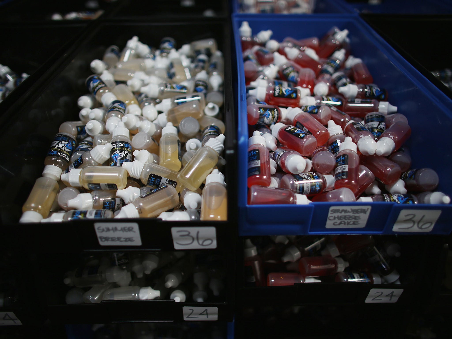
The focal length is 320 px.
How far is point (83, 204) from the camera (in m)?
0.397
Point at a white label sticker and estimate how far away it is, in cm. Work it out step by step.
Pixel: (416, 220)
Edge pixels: (392, 226), (439, 216)
Size in the image = sqrt((439 - 392)^2 + (226 - 216)^2) = 48 px
Actual size ≈ 5.2 cm
Distance from the camera = focal length * actual size / size in the image = 320 * 5.2 / 48 = 34.7 cm
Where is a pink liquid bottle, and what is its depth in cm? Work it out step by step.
Pixel: (274, 196)
Edge pixels: (248, 194), (310, 201)
Size in the image = sqrt((310 - 248)^2 + (201 - 194)^2) = 62 px
Actual size ≈ 7.3 cm
Distance from the camera = focal length * actual size / size in the image = 320 * 7.3 / 62 = 37.7 cm
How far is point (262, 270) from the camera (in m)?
0.446
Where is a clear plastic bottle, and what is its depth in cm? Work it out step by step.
Pixel: (97, 177)
Edge pixels: (61, 177), (126, 177)
Size in the image = 126 - 61 = 65 px
Actual size ≈ 8.3 cm
Distance from the camera = focal length * actual size / size in the image = 320 * 8.3 / 65 = 40.9 cm
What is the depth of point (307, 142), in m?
0.434
